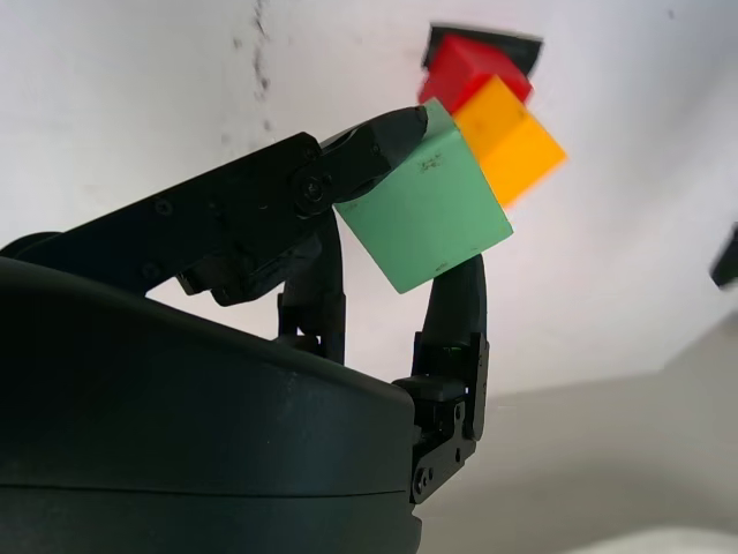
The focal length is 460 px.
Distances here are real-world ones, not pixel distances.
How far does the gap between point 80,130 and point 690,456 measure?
992 millimetres

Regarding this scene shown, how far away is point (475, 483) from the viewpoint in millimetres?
687

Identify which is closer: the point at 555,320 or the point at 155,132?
the point at 155,132

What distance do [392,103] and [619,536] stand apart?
27.99 inches

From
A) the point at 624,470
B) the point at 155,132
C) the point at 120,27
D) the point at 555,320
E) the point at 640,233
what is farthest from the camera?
the point at 624,470

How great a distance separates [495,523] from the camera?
64.8 cm

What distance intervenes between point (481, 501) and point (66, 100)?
2.236ft

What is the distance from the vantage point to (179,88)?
0.918 ft

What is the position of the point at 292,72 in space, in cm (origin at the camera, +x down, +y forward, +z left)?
(-13.2, 28.8, 5.5)

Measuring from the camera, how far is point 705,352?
823 mm

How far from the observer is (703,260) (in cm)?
57.5

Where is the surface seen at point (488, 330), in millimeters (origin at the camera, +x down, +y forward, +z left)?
(69, 597, -144)

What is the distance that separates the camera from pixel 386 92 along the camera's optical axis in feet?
1.02

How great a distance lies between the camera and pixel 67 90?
0.27 meters

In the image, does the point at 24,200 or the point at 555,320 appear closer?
the point at 24,200

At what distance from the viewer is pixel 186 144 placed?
31.1cm

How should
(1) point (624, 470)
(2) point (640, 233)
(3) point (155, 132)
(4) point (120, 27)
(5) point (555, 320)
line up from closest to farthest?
(4) point (120, 27)
(3) point (155, 132)
(2) point (640, 233)
(5) point (555, 320)
(1) point (624, 470)

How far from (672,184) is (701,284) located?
257 mm

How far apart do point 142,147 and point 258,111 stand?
0.08 metres

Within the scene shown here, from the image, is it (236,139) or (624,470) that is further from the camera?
(624,470)

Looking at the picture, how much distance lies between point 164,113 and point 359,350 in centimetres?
35.6

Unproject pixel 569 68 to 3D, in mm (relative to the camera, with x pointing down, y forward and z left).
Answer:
(-151, 325, -138)

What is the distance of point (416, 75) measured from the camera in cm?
30.6
